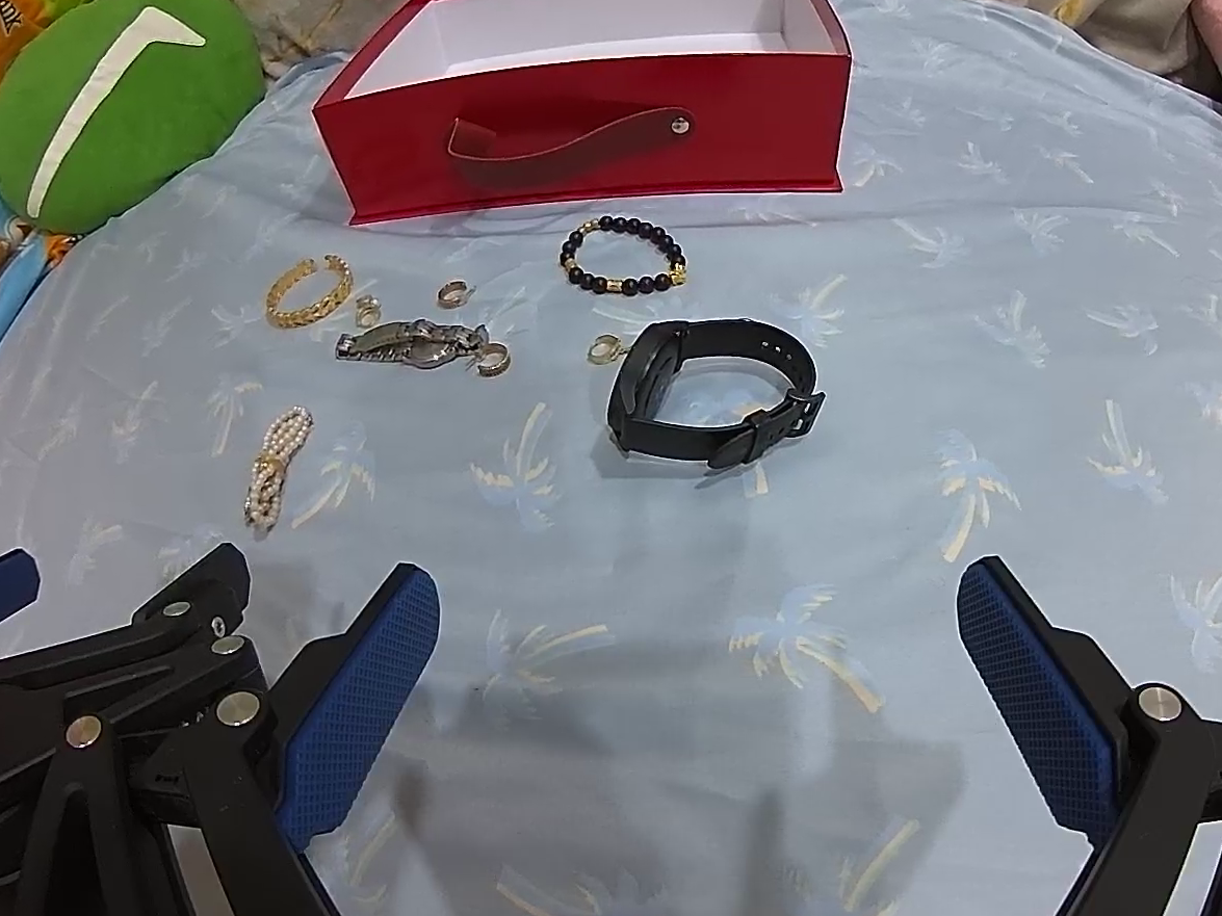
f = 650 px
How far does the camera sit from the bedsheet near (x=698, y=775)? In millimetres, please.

175 millimetres or so.

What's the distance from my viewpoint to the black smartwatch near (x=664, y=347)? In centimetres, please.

Depth: 25.0 centimetres.

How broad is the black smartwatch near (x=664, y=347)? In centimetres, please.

That'd be about 7.9 centimetres.

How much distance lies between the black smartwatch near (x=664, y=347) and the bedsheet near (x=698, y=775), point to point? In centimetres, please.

I get 15.5 centimetres.

